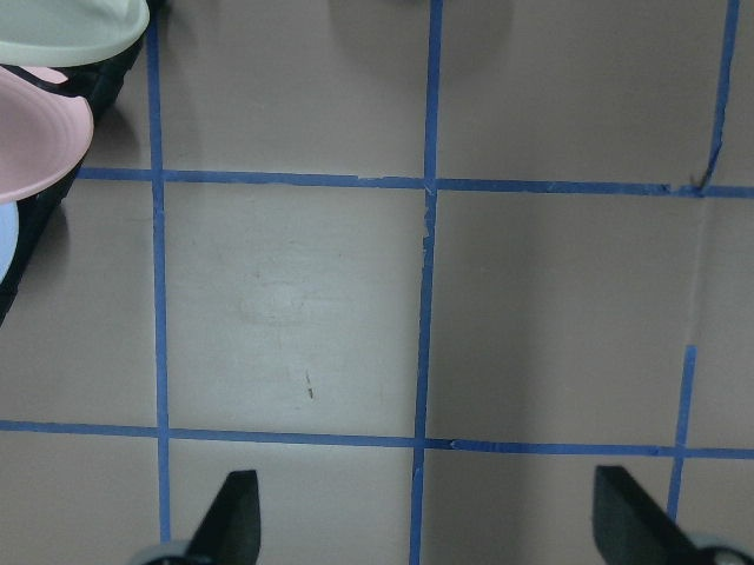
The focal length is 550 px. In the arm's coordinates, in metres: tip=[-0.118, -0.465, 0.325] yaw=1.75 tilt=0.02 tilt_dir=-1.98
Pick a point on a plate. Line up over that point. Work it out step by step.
Plate: at (45, 128)
Spot straight below the gripper: (402, 310)
Error right in the picture ≈ -0.284 m
Error up in the picture ≈ 0.158 m
Picture right, in the arm's axes = (cos(yaw), sin(yaw)) = (cos(1.75), sin(1.75)) = (-0.178, 0.984)
Picture up, in the arm's axes = (-sin(yaw), cos(yaw)) = (-0.984, -0.178)
Move = error right × picture right + error up × picture up = -0.284 × (-0.178, 0.984) + 0.158 × (-0.984, -0.178) = (-0.105, -0.308) m
Target = tip + move = (-0.118, -0.465) + (-0.105, -0.308) = (-0.223, -0.773) m
Distance to move = √((-0.105)² + (-0.308)²) = 0.325 m
Already lined up (within 0.02 m)? 0.325 ≥ 0.02, so no
